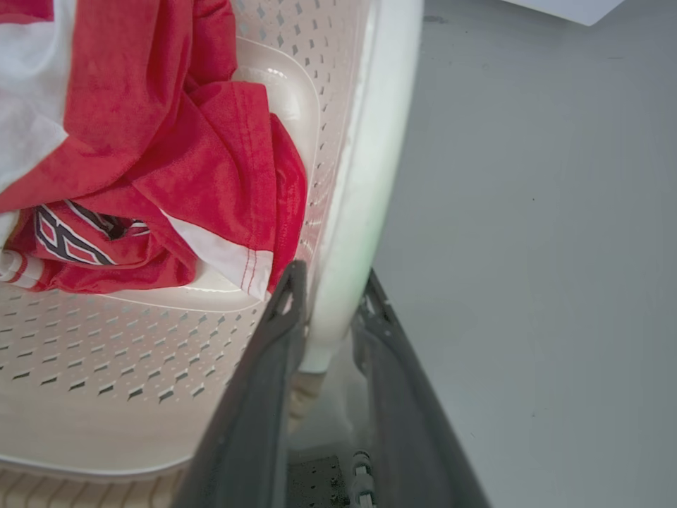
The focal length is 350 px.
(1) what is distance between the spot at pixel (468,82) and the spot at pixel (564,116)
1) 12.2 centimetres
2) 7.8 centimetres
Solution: 1
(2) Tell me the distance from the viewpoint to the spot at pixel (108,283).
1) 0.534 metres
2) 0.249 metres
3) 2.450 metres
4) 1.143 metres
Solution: 2
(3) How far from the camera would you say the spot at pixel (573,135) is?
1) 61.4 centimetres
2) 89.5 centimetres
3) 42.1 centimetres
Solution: 3
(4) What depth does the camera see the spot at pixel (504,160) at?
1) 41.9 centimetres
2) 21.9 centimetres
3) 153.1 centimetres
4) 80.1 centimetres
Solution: 1
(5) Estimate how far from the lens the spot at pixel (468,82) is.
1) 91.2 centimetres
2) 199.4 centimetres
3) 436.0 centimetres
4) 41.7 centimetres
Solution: 4
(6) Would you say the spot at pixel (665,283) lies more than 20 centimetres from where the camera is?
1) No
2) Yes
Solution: 2
